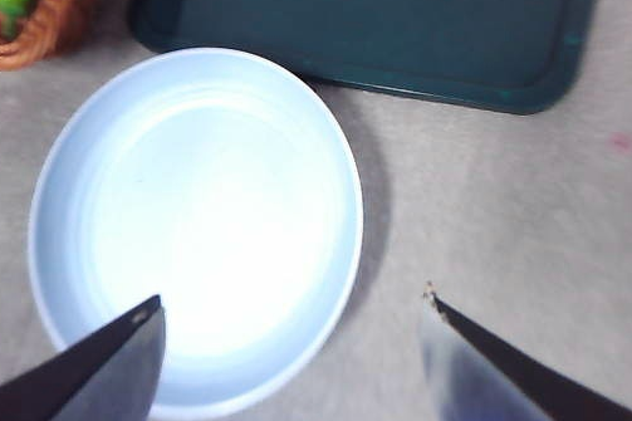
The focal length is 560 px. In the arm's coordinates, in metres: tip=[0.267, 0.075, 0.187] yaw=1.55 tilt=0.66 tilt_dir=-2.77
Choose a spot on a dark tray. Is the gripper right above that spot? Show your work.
Dark tray: pixel (456, 1)
Spot straight below the gripper: (388, 337)
Gap right in the picture ≈ 0.041 m
Gap up in the picture ≈ 0.173 m
Picture right, in the arm's axes = (cos(yaw), sin(yaw)) = (cos(1.55), sin(1.55)) = (0.021, 1.000)
Picture up, in the arm's axes = (-sin(yaw), cos(yaw)) = (-1.000, 0.021)
Move = gap right × picture right + gap up × picture up = 0.041 × (0.021, 1.000) + 0.173 × (-1.000, 0.021) = (-0.172, 0.045) m
New position = tip + move = (0.267, 0.075) + (-0.172, 0.045) = (0.095, 0.120) m
Length of the move = √((-0.172)² + 0.045²) = 0.178 m
Lined up (within 0.02 m)? 0.178 ≥ 0.02, so no
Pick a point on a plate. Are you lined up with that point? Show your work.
Plate: pixel (200, 186)
Spot straight below the gripper: (388, 337)
Gap right in the picture ≈ -0.106 m
Gap up in the picture ≈ 0.084 m
Picture right, in the arm's axes = (cos(yaw), sin(yaw)) = (cos(1.55), sin(1.55)) = (0.021, 1.000)
Picture up, in the arm's axes = (-sin(yaw), cos(yaw)) = (-1.000, 0.021)
Move = gap right × picture right + gap up × picture up = -0.106 × (0.021, 1.000) + 0.084 × (-1.000, 0.021) = (-0.086, -0.104) m
New position = tip + move = (0.267, 0.075) + (-0.086, -0.104) = (0.181, -0.029) m
Length of the move = √((-0.086)² + (-0.104)²) = 0.135 m
Lined up (within 0.02 m)? 0.135 ≥ 0.02, so no
